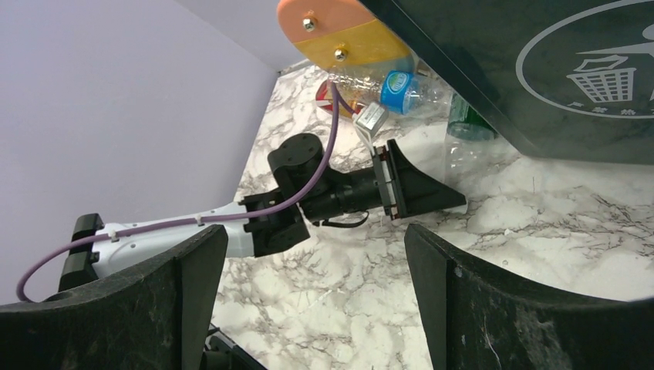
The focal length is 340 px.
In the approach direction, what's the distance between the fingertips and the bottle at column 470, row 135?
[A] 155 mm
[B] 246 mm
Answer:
B
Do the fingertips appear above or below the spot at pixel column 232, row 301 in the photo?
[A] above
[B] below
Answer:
A
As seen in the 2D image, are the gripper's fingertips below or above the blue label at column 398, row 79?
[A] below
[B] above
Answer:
A
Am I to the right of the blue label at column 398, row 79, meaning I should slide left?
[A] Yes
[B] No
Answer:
B
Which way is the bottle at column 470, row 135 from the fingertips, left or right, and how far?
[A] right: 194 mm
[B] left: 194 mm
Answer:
A
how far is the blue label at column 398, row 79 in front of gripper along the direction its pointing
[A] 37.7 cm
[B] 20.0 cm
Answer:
A
